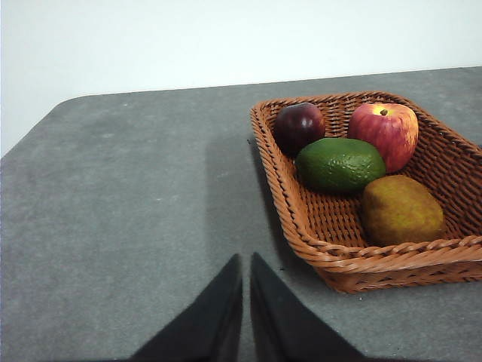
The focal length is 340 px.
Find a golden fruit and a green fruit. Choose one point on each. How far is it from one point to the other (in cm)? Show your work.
Golden fruit: at (401, 210), depth ≈ 25.5 cm
Green fruit: at (340, 163), depth ≈ 31.6 cm
Gap in the image plane ≈ 4.7 cm
Depth gap = 31.6 − 25.5 = 6.1 cm
Total distance = √(gap in the image plane² + depth gap²) = √(4.7² + 6.1²) = 7.7 cm
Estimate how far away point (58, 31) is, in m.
0.619
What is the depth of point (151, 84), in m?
0.691
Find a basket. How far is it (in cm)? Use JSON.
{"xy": [301, 227], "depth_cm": 22.3}
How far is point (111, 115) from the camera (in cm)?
59.1
